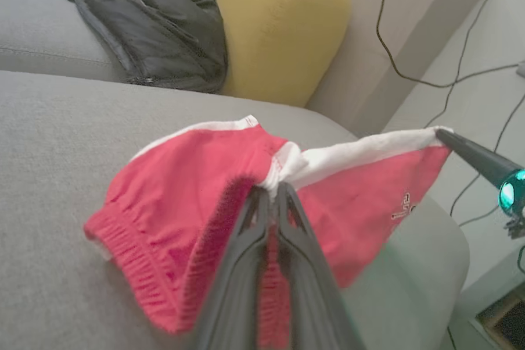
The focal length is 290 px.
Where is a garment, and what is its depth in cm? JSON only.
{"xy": [147, 7], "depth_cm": 55.7}
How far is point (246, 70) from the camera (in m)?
0.717
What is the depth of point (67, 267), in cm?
16.4
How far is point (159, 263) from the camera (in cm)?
14.8
